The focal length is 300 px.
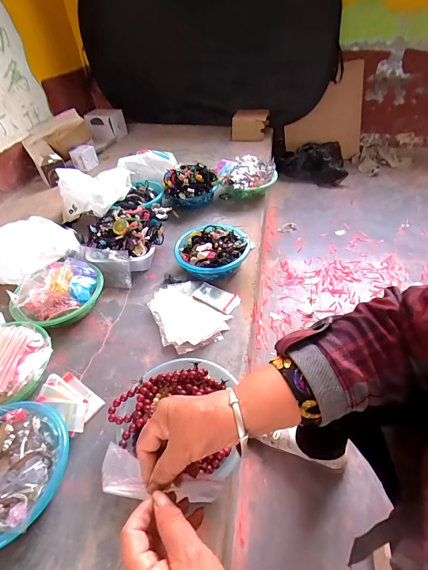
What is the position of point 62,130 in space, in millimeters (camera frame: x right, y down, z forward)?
(-751, -764, 1494)

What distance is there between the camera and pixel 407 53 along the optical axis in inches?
61.07

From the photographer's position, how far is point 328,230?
1393mm

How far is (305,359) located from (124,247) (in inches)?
29.00

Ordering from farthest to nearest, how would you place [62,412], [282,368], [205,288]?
[205,288] → [62,412] → [282,368]

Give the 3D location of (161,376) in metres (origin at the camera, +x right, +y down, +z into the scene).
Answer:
(-0.105, 0.181, 0.600)

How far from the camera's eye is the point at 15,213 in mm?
1373

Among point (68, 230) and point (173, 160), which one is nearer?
point (68, 230)

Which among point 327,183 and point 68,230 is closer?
point 68,230

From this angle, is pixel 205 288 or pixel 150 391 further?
pixel 205 288

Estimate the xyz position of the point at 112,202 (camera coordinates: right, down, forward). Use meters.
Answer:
(-0.392, -0.318, 1.167)

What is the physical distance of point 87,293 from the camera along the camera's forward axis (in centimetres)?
80.8

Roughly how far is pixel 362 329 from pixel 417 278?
38.72 inches

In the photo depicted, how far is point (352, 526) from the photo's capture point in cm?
62.8

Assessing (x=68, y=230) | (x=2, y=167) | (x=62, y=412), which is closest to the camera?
(x=62, y=412)

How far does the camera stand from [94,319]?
838 millimetres

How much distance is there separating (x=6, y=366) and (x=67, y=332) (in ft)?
0.68

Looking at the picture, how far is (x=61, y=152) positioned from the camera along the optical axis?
5.250 ft

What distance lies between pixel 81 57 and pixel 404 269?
8.094 feet

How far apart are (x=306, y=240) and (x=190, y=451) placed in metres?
1.22

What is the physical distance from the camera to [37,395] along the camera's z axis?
0.65 metres

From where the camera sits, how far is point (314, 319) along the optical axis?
3.352 ft

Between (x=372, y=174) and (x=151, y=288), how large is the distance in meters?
1.49
